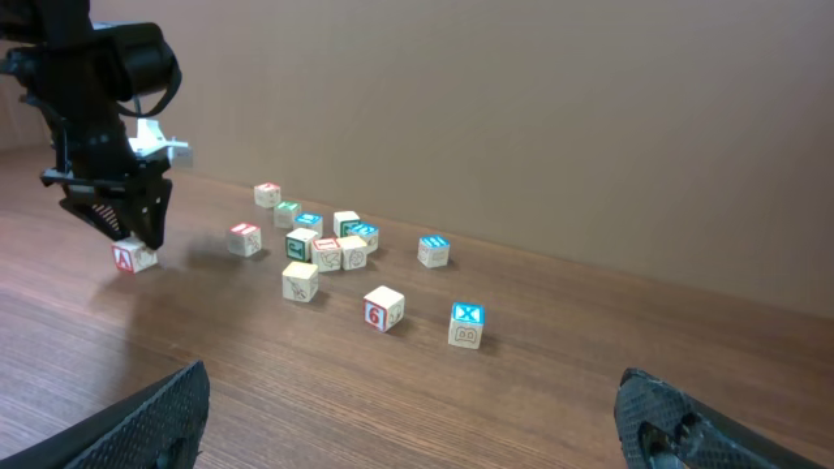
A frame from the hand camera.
do i go right to grab the cube near (383, 300)?
Answer: No
How far is the cube near (383, 300) in front of your fingers, counting only the direction they point (meters)? No need to be exact. Number only.
Answer: 0.28
